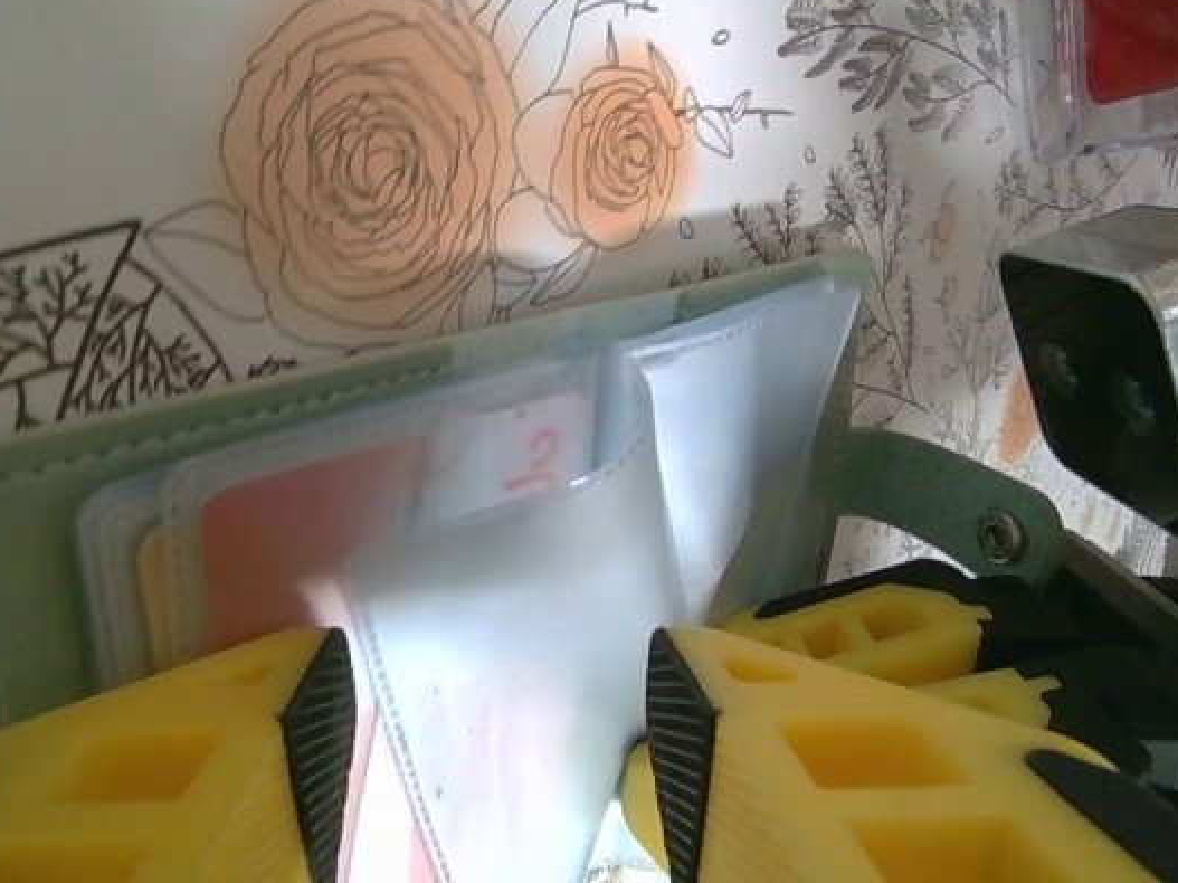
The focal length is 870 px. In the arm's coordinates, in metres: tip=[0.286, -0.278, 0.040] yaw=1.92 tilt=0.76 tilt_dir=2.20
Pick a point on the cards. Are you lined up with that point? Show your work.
Cards: at (285, 515)
Going straight down, the gripper lands at: (383, 591)
Error right in the picture ≈ -0.012 m
Error up in the picture ≈ 0.015 m
Picture right, in the arm's axes = (cos(yaw), sin(yaw)) = (cos(1.92), sin(1.92)) = (-0.342, 0.940)
Picture up, in the arm's axes = (-sin(yaw), cos(yaw)) = (-0.940, -0.342)
Move = error right × picture right + error up × picture up = -0.012 × (-0.342, 0.940) + 0.015 × (-0.940, -0.342) = (-0.010, -0.016) m
Goal = tip + move = (0.286, -0.278) + (-0.010, -0.016) = (0.276, -0.294) m
Distance to move = √((-0.010)² + (-0.016)²) = 0.019 m
Lined up (within 0.02 m)? 0.019 < 0.02, so yes
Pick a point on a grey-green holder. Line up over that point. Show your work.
Grey-green holder: at (7, 515)
Going straight down, the gripper lands at: (383, 591)
Error right in the picture ≈ -0.039 m
Error up in the picture ≈ 0.023 m
Picture right, in the arm's axes = (cos(yaw), sin(yaw)) = (cos(1.92), sin(1.92)) = (-0.342, 0.940)
Picture up, in the arm's axes = (-sin(yaw), cos(yaw)) = (-0.940, -0.342)
Move = error right × picture right + error up × picture up = -0.039 × (-0.342, 0.940) + 0.023 × (-0.940, -0.342) = (-0.008, -0.045) m
Goal = tip + move = (0.286, -0.278) + (-0.008, -0.045) = (0.278, -0.323) m
Distance to move = √((-0.008)² + (-0.045)²) = 0.046 m
Already lined up (within 0.02 m)? 0.046 ≥ 0.02, so no
